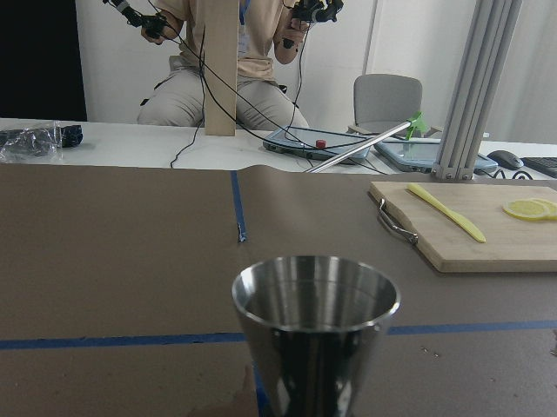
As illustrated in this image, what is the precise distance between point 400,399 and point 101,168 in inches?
21.88

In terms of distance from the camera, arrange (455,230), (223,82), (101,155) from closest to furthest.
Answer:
(455,230)
(101,155)
(223,82)

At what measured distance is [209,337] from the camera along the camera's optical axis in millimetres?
328

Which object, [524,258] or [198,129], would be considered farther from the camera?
[198,129]

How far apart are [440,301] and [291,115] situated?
3.815ft

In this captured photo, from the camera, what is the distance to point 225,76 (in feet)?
3.93

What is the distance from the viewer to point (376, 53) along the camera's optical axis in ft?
8.37

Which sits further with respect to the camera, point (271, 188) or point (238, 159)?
point (238, 159)

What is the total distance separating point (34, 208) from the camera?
50.4 cm

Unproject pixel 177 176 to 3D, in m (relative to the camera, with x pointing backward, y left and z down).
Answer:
(-0.645, 0.161, -0.054)

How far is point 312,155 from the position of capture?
43.83 inches

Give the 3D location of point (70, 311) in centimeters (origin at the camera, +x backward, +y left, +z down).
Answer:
(-34.2, 17.7, 8.6)

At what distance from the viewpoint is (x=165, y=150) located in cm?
109.3

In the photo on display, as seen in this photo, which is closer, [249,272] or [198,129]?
[249,272]

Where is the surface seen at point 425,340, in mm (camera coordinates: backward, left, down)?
(-347, -125, 111)

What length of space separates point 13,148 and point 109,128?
0.40m

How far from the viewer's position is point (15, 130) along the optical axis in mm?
955

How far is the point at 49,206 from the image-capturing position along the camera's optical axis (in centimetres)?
51.4

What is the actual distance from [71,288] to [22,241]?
0.11m

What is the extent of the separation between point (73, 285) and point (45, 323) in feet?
0.17

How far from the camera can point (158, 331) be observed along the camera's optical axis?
33.0 centimetres

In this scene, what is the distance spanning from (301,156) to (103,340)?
34.59 inches

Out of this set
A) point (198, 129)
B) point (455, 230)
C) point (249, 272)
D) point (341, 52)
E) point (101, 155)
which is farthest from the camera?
point (341, 52)
